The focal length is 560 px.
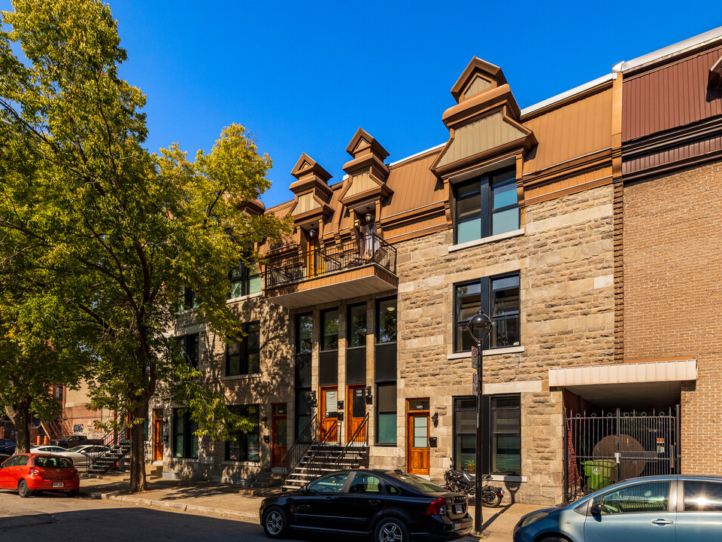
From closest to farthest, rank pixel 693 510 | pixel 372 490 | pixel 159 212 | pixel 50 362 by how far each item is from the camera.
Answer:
pixel 693 510 < pixel 372 490 < pixel 159 212 < pixel 50 362

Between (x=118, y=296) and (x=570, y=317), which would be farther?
(x=118, y=296)

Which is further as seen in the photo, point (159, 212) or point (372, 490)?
point (159, 212)

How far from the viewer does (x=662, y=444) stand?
13271 mm

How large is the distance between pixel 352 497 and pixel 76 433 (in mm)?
38508

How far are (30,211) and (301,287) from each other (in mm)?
8473

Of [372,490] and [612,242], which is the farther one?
[612,242]

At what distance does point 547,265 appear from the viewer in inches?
613

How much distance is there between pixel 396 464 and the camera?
1786 cm

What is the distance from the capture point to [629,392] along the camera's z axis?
49.1 ft

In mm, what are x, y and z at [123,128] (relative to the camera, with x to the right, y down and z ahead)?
(-6893, -4144, 16432)

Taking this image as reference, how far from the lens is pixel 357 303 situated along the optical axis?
2027 cm

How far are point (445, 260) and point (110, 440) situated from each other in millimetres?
24674

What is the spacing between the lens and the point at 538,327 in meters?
15.5

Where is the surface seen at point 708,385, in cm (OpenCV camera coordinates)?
(778, 255, 1241)

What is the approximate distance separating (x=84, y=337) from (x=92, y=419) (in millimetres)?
27451

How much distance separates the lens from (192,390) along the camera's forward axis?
1801 cm

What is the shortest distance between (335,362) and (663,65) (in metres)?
13.8

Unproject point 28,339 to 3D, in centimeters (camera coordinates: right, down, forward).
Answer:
(-904, 187, 1544)

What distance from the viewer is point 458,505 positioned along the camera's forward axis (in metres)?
10.3

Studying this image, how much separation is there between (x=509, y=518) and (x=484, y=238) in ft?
25.8

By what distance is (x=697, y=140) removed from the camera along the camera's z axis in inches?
525

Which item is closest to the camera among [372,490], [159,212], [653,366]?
[372,490]
